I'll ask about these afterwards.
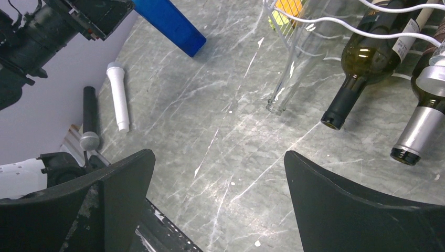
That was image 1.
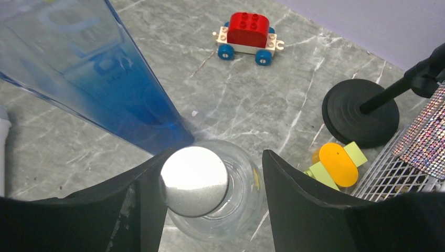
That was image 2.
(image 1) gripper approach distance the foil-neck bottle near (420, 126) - 4 inches
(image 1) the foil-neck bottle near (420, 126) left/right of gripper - Right
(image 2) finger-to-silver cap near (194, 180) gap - 2 inches
